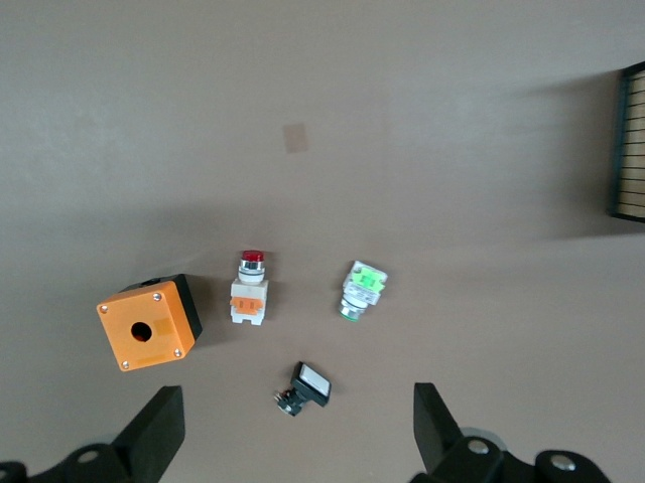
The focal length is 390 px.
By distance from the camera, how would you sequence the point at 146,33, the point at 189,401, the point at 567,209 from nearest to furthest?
the point at 146,33
the point at 567,209
the point at 189,401

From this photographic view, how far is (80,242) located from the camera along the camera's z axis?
0.443 m

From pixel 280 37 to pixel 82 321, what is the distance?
39.6 centimetres

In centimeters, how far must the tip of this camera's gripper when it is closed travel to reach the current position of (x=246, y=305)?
27.7

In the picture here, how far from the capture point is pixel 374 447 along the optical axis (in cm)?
50.3

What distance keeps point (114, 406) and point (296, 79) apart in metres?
0.451

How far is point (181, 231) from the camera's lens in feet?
1.449

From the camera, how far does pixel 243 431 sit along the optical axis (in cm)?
49.6

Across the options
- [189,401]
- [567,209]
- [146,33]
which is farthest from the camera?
[189,401]

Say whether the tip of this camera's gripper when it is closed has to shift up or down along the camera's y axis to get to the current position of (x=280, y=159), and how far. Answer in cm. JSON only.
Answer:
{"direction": "up", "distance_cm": 15.7}

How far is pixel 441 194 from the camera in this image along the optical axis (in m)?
0.436

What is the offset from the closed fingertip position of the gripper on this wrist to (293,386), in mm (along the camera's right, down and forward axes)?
(-29, 113, 319)

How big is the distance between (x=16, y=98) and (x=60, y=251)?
168mm

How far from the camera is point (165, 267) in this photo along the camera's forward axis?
0.450m

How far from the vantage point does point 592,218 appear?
0.443m

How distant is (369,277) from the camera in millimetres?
426

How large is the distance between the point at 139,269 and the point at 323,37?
326 millimetres

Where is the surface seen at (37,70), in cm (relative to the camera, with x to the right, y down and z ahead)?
(-30.1, -18.3, 40.5)

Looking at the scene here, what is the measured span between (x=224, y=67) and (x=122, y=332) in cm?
29.4

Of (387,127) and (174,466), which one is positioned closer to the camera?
(387,127)

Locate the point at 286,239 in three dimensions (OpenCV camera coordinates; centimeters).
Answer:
(-4.4, -0.7, 44.5)

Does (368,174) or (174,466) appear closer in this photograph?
(368,174)

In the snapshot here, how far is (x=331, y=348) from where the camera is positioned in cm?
47.3

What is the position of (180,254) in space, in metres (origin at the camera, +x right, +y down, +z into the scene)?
(-0.166, 0.009, 0.447)

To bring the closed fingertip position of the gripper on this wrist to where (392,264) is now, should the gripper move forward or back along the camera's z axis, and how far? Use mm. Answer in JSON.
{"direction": "forward", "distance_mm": 287}

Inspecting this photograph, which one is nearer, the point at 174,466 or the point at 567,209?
the point at 567,209

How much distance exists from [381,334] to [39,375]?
423 mm
